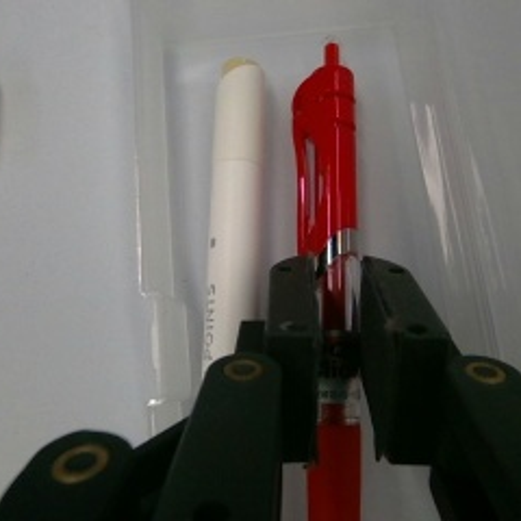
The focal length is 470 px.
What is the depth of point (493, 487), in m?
0.051
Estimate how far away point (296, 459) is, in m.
0.074
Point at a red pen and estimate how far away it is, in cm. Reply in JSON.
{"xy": [324, 100], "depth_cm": 9.6}
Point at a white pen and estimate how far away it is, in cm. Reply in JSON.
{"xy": [235, 211], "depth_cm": 10.9}
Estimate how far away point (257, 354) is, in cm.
7.0
